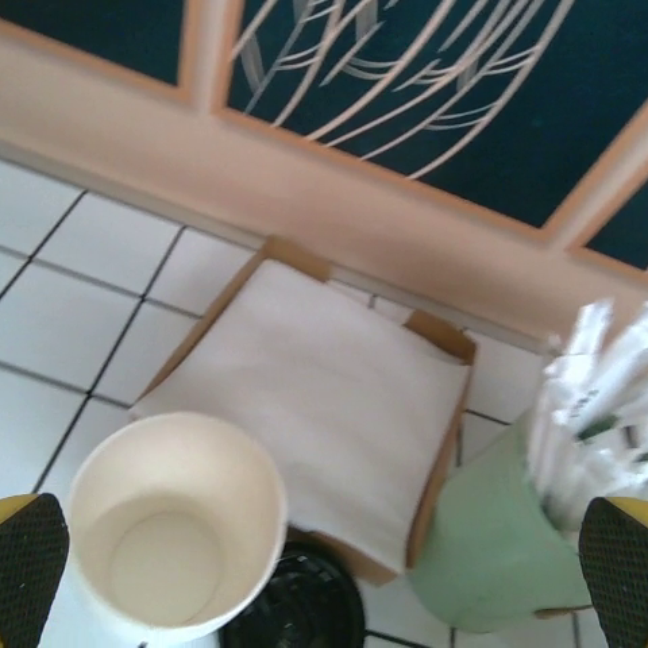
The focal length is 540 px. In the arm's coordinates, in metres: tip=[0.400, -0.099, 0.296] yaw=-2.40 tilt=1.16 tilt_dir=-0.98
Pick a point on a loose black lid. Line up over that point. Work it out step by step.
Loose black lid: pixel (292, 614)
Where the gripper would land: (204, 642)
Offset right in the picture ≈ 0.068 m
Offset up in the picture ≈ 0.034 m
Picture right, in the arm's axes = (cos(yaw), sin(yaw)) = (cos(-2.40), sin(-2.40)) = (-0.737, -0.675)
Picture up, in the arm's axes = (-sin(yaw), cos(yaw)) = (0.675, -0.737)
Move = offset right × picture right + offset up × picture up = 0.068 × (-0.737, -0.675) + 0.034 × (0.675, -0.737) = (-0.027, -0.071) m
Goal = tip + move = (0.400, -0.099) + (-0.027, -0.071) = (0.373, -0.170) m
Distance to move = √((-0.027)² + (-0.071)²) = 0.076 m
Already lined up (within 0.02 m)? 0.076 ≥ 0.02, so no
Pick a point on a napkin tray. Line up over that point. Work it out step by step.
Napkin tray: pixel (332, 392)
Where the gripper would land: (204, 642)
Offset right in the picture ≈ 0.090 m
Offset up in the picture ≈ 0.187 m
Picture right, in the arm's axes = (cos(yaw), sin(yaw)) = (cos(-2.40), sin(-2.40)) = (-0.737, -0.675)
Picture up, in the arm's axes = (-sin(yaw), cos(yaw)) = (0.675, -0.737)
Move = offset right × picture right + offset up × picture up = 0.090 × (-0.737, -0.675) + 0.187 × (0.675, -0.737) = (0.060, -0.199) m
Goal = tip + move = (0.400, -0.099) + (0.060, -0.199) = (0.460, -0.298) m
Distance to move = √(0.060² + (-0.199)²) = 0.208 m
Already lined up (within 0.02 m)? 0.208 ≥ 0.02, so no
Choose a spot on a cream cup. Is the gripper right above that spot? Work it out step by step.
Cream cup: pixel (177, 540)
Where the gripper would land: (204, 642)
Offset right in the picture ≈ -0.009 m
Offset up in the picture ≈ 0.069 m
Picture right, in the arm's axes = (cos(yaw), sin(yaw)) = (cos(-2.40), sin(-2.40)) = (-0.737, -0.675)
Picture up, in the arm's axes = (-sin(yaw), cos(yaw)) = (0.675, -0.737)
Move = offset right × picture right + offset up × picture up = -0.009 × (-0.737, -0.675) + 0.069 × (0.675, -0.737) = (0.053, -0.045) m
Goal = tip + move = (0.400, -0.099) + (0.053, -0.045) = (0.453, -0.144) m
Distance to move = √(0.053² + (-0.045)²) = 0.070 m
Lined up (within 0.02 m)? 0.070 ≥ 0.02, so no
